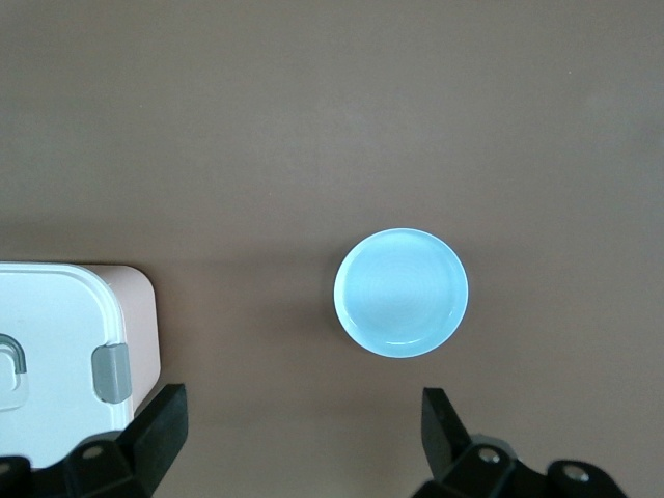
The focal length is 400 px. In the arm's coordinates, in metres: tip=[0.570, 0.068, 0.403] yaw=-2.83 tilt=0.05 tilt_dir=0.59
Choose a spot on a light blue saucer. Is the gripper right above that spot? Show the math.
Light blue saucer: pixel (402, 282)
Going straight down, the gripper lands at: (336, 256)
Gap right in the picture ~ 0.091 m
Gap up in the picture ~ -0.039 m
Picture right, in the arm's axes = (cos(yaw), sin(yaw)) = (cos(-2.83), sin(-2.83)) = (-0.952, -0.307)
Picture up, in the arm's axes = (-sin(yaw), cos(yaw)) = (0.307, -0.952)
Move = gap right * picture right + gap up * picture up = 0.091 * (-0.952, -0.307) + (-0.039) * (0.307, -0.952) = (-0.099, 0.009) m
Goal = tip + move = (0.570, 0.068) + (-0.099, 0.009) = (0.471, 0.077) m
Distance to move = sqrt((-0.099)**2 + 0.009**2) = 0.099 m
Lined up (within 0.02 m)? 0.099 >= 0.02, so no
